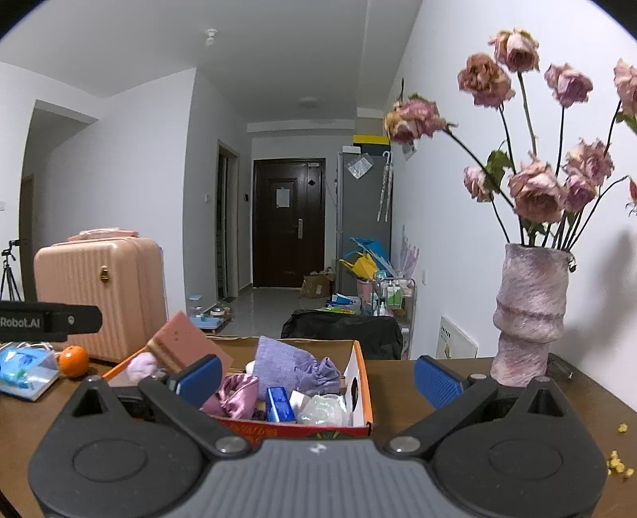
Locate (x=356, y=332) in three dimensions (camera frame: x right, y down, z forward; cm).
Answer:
(14.9, 17.9, 117.2)

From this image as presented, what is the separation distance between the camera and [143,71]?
78.48 inches

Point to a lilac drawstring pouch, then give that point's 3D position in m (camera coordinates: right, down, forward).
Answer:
[293, 368], at (-0.036, 0.112, 0.400)

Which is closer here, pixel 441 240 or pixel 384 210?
pixel 441 240

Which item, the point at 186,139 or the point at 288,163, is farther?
the point at 288,163

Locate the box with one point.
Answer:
(364, 382)

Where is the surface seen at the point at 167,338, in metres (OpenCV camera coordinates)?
(-0.173, 0.058, 0.303)

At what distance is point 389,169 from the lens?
2740 mm

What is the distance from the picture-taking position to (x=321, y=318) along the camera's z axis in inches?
48.51

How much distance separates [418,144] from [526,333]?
1.777 meters

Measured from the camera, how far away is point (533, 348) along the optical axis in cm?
37.9

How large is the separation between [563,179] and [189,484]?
742 millimetres

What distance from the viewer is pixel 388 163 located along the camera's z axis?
107.69 inches

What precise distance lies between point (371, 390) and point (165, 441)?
1.392ft

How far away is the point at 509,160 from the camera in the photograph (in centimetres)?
28.5

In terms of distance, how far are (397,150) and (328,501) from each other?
2.829 meters

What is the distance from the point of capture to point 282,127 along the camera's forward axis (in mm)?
4083

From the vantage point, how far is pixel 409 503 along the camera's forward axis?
1.52 inches

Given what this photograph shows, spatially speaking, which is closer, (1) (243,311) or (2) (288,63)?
(2) (288,63)
